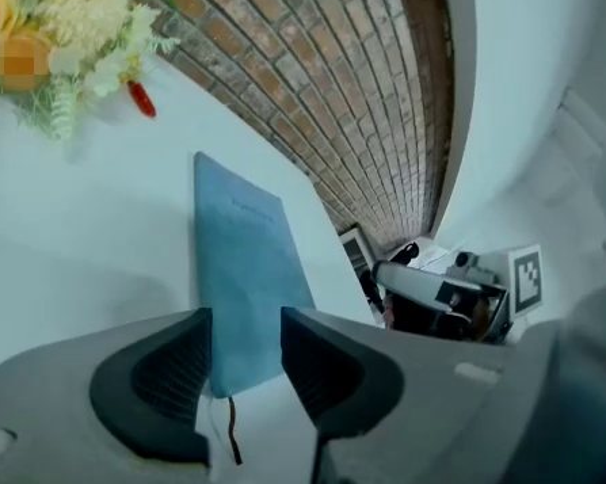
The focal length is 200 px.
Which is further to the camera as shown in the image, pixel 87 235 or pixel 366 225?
pixel 366 225

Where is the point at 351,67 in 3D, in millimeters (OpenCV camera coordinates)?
(168, -486, 470)

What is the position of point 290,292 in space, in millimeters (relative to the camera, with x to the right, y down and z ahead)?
(-12, 56, 229)

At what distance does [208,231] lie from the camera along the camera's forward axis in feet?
0.510

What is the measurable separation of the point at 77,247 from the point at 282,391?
0.185m

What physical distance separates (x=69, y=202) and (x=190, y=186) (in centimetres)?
10.6

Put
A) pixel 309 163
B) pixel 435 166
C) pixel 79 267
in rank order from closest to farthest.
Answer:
pixel 79 267 < pixel 309 163 < pixel 435 166

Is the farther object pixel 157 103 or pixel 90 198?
pixel 157 103

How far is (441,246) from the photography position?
2877mm

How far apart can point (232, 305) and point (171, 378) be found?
0.077m

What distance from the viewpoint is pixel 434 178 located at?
1.365 meters

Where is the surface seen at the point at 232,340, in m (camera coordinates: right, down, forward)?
(-0.046, 0.071, 0.133)

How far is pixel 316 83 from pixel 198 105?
389mm

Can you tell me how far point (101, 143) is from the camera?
0.091m

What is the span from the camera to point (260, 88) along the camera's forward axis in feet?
1.427

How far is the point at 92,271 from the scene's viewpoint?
7.2 centimetres

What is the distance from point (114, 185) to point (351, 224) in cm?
149.5

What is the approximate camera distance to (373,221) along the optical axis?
5.343ft

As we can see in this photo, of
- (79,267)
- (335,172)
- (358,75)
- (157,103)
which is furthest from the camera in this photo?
(335,172)

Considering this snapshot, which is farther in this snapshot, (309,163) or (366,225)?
(366,225)

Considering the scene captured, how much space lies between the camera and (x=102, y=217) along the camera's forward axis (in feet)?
0.275

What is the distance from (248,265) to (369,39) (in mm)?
655

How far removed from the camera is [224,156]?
0.247 metres
